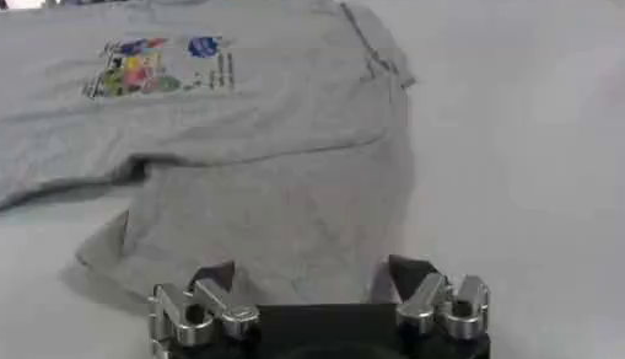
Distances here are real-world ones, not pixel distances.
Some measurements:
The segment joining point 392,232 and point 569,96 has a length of 24.8 centimetres.
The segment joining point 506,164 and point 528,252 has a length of 8.4 centimetres.
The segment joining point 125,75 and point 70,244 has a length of 23.1 centimetres.
